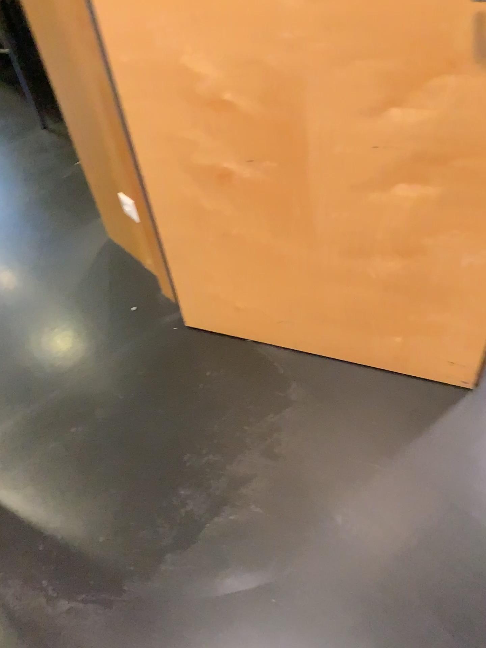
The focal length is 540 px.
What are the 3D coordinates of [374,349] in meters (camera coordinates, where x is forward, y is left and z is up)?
(1.60, -0.40, -0.10)

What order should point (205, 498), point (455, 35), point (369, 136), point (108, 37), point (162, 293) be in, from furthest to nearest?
point (162, 293) > point (205, 498) > point (108, 37) > point (369, 136) > point (455, 35)

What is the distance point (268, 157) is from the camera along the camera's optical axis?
4.13 feet

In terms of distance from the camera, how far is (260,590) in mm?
1239

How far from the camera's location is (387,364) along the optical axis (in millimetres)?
1618

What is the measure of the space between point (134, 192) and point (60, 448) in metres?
0.82

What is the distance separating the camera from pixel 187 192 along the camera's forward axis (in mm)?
1429

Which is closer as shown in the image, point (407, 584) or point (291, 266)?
point (407, 584)

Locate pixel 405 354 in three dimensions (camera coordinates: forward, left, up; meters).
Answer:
(1.56, -0.48, -0.11)

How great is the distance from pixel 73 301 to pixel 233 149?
1041mm

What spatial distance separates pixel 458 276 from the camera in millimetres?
1298

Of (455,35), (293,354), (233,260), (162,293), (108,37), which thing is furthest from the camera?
(162,293)

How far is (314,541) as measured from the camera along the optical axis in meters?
1.30

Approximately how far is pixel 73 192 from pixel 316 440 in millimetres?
1788

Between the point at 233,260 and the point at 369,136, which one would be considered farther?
the point at 233,260

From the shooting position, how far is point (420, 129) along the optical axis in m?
1.08

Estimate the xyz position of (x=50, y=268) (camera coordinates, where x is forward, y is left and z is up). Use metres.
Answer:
(2.21, 0.79, 0.20)

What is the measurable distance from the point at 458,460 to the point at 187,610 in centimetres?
77

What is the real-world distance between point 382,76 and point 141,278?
128cm

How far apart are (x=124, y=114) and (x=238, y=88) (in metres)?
0.33

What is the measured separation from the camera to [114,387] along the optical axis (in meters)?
1.72

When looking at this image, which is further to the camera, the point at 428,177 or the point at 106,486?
the point at 106,486

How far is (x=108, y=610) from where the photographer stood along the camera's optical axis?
1251 mm
